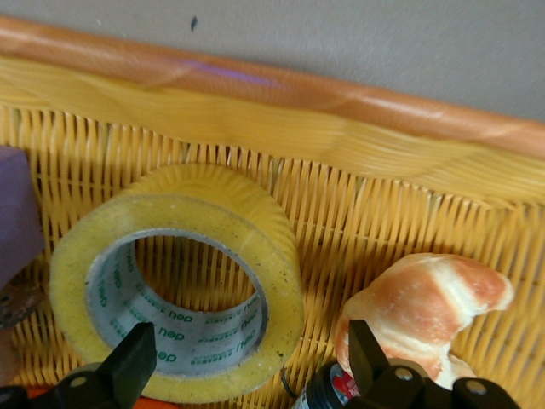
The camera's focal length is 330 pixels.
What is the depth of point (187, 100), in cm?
11.4
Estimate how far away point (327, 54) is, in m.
0.15
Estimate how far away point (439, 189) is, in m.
0.17
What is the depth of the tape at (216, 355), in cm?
16.4
